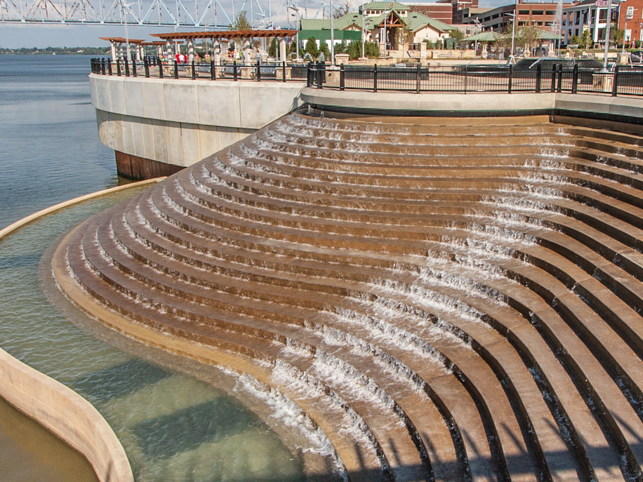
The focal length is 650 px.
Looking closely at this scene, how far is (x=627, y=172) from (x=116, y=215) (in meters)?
14.1

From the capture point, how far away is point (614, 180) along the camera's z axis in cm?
1303

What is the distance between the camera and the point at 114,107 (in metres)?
30.8

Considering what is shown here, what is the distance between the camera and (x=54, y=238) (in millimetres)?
20587

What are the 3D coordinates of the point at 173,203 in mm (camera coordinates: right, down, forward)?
(-3962, -1005, 18194)

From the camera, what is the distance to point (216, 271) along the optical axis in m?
14.1

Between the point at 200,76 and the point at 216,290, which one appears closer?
the point at 216,290

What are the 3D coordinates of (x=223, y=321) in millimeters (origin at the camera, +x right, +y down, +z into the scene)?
(-1830, 1545, 12649)

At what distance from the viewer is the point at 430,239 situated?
13.2m

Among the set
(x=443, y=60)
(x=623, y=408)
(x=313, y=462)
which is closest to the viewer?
(x=623, y=408)

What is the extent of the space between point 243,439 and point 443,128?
10.2m

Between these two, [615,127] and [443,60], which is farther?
[443,60]

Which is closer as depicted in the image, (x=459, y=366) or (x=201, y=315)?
(x=459, y=366)

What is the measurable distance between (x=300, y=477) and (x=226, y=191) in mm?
9976

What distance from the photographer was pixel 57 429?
10.8m

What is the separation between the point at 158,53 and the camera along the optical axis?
141ft

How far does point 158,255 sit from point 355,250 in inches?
193

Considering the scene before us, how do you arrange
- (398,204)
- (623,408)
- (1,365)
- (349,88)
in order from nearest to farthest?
(623,408) < (1,365) < (398,204) < (349,88)

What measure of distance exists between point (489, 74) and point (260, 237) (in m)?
8.37

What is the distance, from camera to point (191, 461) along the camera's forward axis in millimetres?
9291

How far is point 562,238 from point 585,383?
4.72 m

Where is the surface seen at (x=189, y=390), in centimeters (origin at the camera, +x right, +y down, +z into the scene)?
(-218, 251, 1113)

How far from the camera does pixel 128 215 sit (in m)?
19.0
